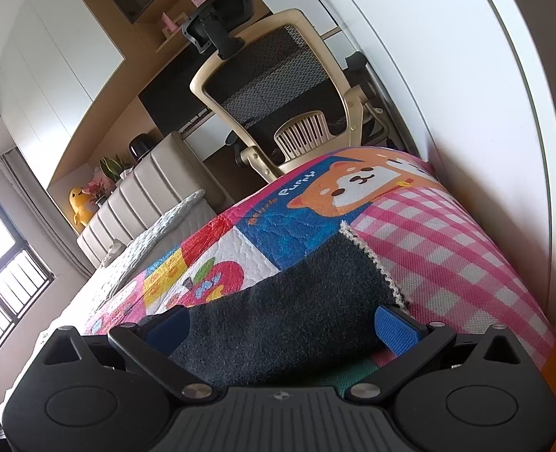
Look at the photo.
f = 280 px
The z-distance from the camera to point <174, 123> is 163.3 cm.
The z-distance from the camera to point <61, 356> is 6.4 cm.
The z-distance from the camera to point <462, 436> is 3.4 cm.
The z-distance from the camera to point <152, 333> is 9.3 cm.
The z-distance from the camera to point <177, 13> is 132.3 cm.
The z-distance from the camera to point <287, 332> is 16.5 cm.
